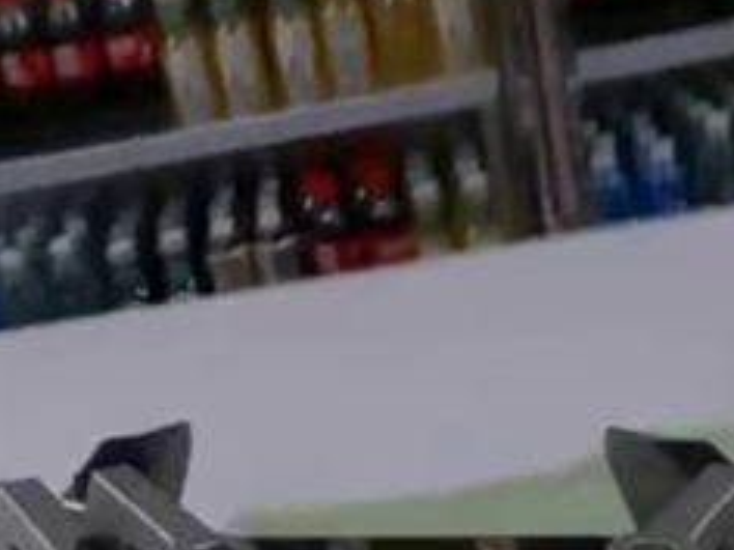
**What's the camera depth reading for the spot at pixel (576, 225)? Answer in a sentence.**
Relative to the camera, the spot at pixel (576, 225) sits at a depth of 1.37 m.

**What's the camera depth reading for the spot at pixel (492, 132)? Answer in a sentence.**
Relative to the camera, the spot at pixel (492, 132) sits at a depth of 1.51 m.

**What's the camera depth reading for the spot at pixel (732, 4)? Answer in a sentence.**
Relative to the camera, the spot at pixel (732, 4) sits at a depth of 1.37 m.

**What's the camera depth reading for the spot at pixel (153, 228)? Answer in a sentence.**
Relative to the camera, the spot at pixel (153, 228) sits at a depth of 1.51 m.

**What's the camera depth reading for the spot at pixel (269, 212)? Answer in a sentence.**
Relative to the camera, the spot at pixel (269, 212) sits at a depth of 1.44 m.

**What's the camera depth reading for the spot at pixel (119, 17)? Answer in a sentence.**
Relative to the camera, the spot at pixel (119, 17) sits at a depth of 1.30 m.

**What depth does the camera see the spot at pixel (51, 296) at? Answer in a sentence.**
The camera is separated from the spot at pixel (51, 296) by 1.44 m.

**So how far is the spot at pixel (269, 212) from the spot at pixel (732, 4)? Answer in a sentence.**
Taking depth into account, the spot at pixel (269, 212) and the spot at pixel (732, 4) are 0.69 m apart.

